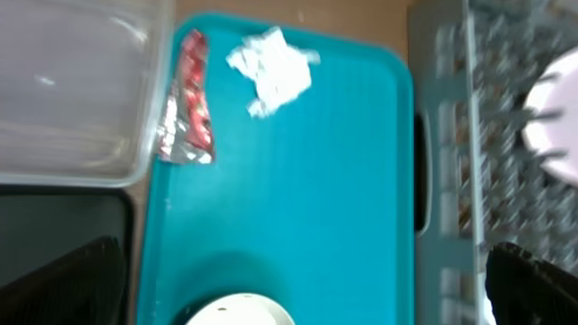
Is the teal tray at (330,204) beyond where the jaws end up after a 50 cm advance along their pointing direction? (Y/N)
N.
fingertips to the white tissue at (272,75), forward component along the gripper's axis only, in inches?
The axial distance from the jaws to the white tissue at (272,75) is 12.9 in.
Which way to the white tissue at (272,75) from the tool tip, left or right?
To grasp the white tissue at (272,75), the jaws have to slide left.
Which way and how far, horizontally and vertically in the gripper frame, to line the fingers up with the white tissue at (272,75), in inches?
The sideways and vertical offset from the gripper's axis to the white tissue at (272,75) is 1.5 in to the left and 2.6 in down.
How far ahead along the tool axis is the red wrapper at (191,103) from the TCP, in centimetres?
To be level with the red wrapper at (191,103), the gripper must still advance 27.9 cm.
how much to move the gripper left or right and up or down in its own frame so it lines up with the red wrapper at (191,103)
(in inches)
To line the gripper up with the red wrapper at (191,103) in its own frame, it should move 4.5 in to the left and 3.1 in down.
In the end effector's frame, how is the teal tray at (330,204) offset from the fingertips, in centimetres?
The TCP reaches the teal tray at (330,204) after a tool-frame translation of 2.7 cm to the right, 21.1 cm down and 28.7 cm forward.
